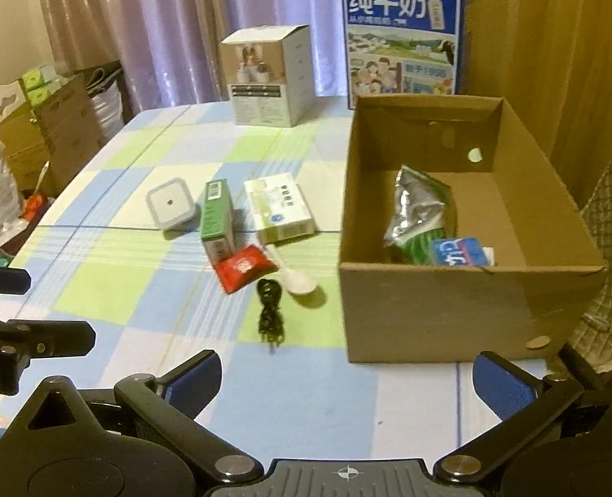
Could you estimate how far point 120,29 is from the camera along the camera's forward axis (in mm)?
1483

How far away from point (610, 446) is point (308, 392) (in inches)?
12.32

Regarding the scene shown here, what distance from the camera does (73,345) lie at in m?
0.17

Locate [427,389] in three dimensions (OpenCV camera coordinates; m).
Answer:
(0.109, 0.128, 0.324)

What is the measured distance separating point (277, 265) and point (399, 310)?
0.686ft

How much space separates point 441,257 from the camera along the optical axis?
361 millimetres

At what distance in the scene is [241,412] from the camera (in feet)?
1.09

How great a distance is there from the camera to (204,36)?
4.900 feet

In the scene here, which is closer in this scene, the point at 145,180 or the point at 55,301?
the point at 55,301

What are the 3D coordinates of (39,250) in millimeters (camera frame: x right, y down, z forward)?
(-472, -2, 566)

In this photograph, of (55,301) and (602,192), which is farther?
(602,192)

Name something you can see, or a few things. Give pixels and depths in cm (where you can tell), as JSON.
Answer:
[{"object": "cable", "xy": [269, 312]}, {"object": "spoon", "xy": [297, 279], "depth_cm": 43.5}, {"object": "cardboard box", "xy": [467, 307], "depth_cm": 28.1}, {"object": "desk", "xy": [153, 318], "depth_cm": 43.0}]

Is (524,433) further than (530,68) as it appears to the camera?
No

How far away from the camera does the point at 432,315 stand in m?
0.29

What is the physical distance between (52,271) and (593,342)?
41.05 inches

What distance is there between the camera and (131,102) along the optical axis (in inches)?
67.75

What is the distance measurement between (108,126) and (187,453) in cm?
186.0

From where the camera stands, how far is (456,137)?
0.52 meters
